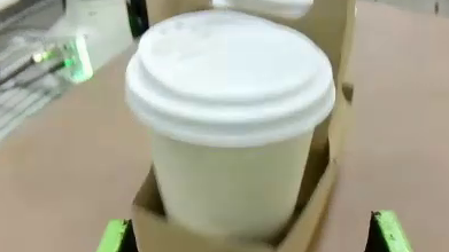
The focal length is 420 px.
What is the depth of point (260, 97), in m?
0.152
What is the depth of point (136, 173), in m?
0.365
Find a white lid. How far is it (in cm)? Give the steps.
Location: (218, 77)
Endpoints: (126, 79), (332, 79)
Apparent size = 332 − 126 = 206 px
True size ≈ 8.5 cm
Distance = focal length × true size / apparent size = 420 × 8.5 / 206 = 17.3 cm
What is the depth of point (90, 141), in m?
0.403
